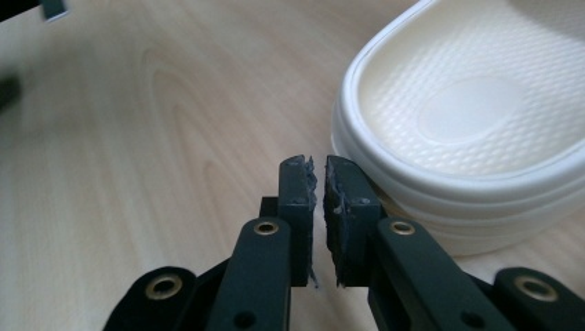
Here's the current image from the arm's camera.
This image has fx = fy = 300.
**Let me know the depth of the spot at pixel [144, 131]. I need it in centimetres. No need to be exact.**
Around 17 cm

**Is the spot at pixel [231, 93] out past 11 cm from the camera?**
Yep

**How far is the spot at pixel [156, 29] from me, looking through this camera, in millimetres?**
Around 226 mm

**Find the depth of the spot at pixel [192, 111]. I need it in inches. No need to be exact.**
Around 7 in

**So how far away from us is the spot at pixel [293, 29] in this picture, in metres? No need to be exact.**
Around 0.20 m

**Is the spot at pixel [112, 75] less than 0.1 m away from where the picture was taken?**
Nope

